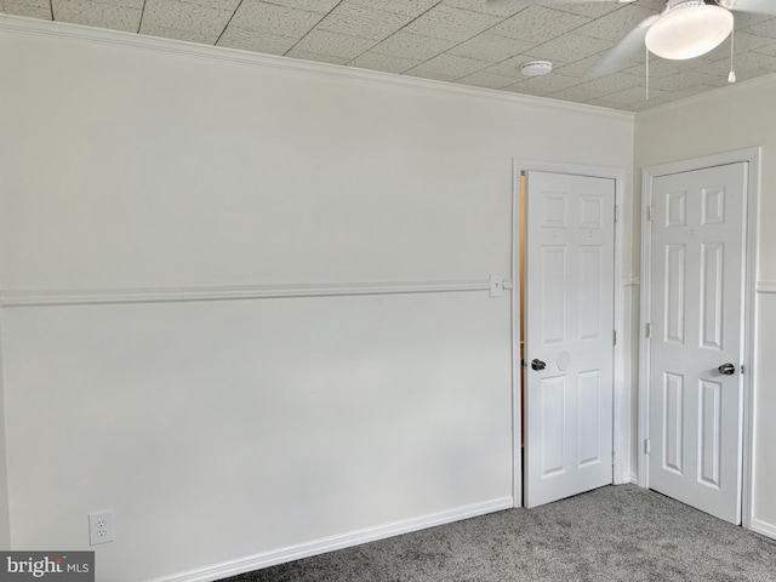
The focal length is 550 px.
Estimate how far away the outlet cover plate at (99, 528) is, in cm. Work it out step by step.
Edges: (101, 510), (101, 544)
Physical span ≈ 14.4 cm
Apparent span = 544 − 510 = 34 px
Depth = focal length × physical span / apparent span = 550 × 14.4 / 34 = 232.9 cm
